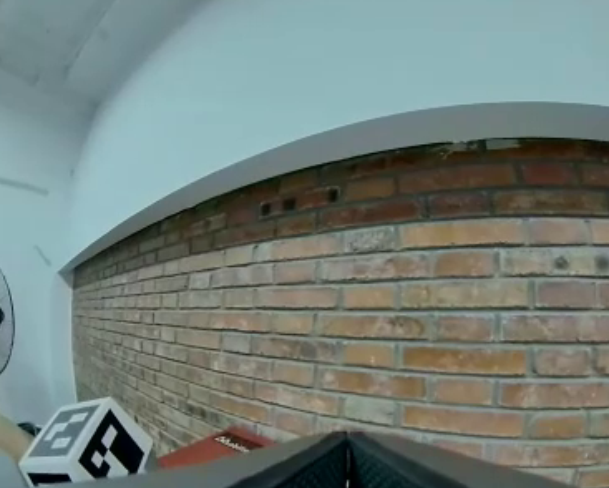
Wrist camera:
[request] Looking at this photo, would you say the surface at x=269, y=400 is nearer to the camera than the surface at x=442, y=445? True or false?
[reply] False
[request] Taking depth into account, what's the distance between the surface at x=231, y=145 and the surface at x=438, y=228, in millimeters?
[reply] Approximately 474mm
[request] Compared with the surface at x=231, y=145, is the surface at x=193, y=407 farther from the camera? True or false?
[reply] True
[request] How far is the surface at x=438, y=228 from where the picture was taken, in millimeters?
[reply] Approximately 424mm
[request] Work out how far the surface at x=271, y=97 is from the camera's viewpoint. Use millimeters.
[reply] Approximately 541mm
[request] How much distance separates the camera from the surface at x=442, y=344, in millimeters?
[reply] Approximately 365mm
